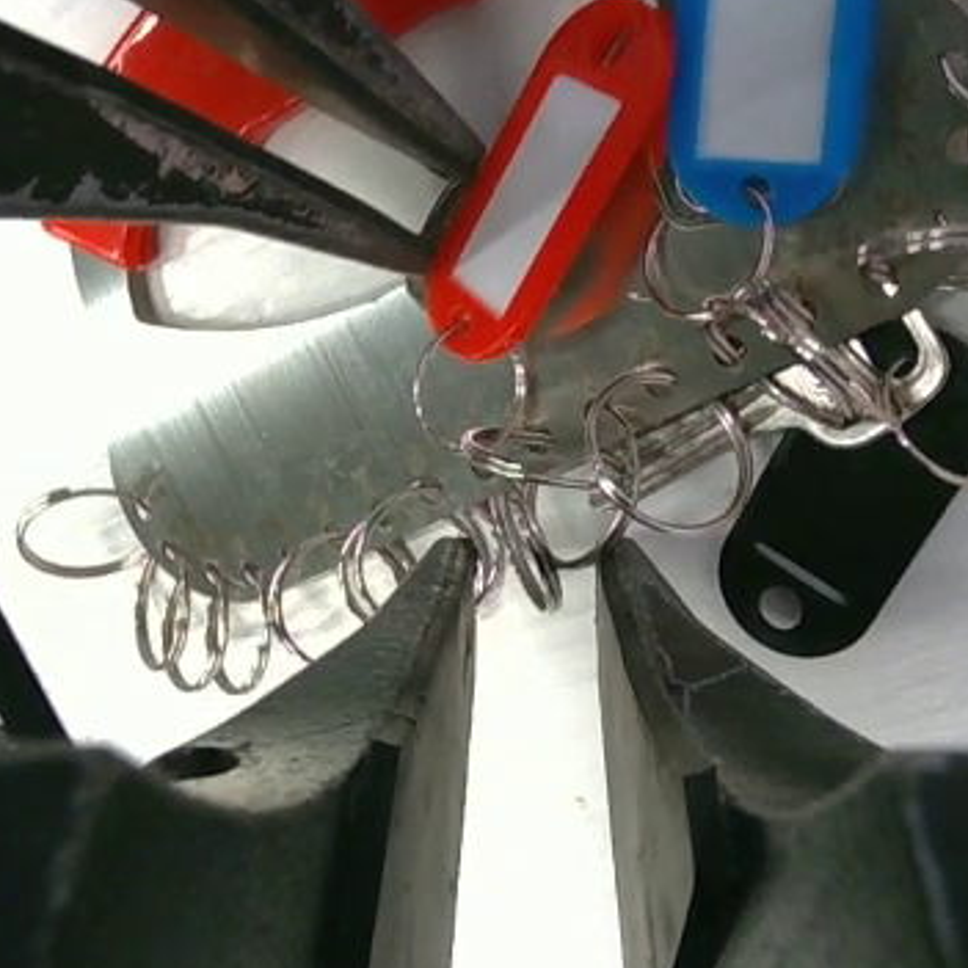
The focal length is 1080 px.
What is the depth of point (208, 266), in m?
0.17
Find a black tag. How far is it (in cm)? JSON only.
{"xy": [834, 528], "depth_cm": 13.8}
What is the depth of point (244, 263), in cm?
16.4
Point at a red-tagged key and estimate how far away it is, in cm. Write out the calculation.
Location: (588, 111)
Edge pixels: (453, 352), (650, 7)
Apparent size = sqrt((650 - 453)**2 + (352 - 7)**2) = 397 px
True size ~ 4.7 cm
Depth = focal length * true size / apparent size = 1080 * 4.7 / 397 = 12.8 cm
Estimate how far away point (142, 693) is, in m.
0.20
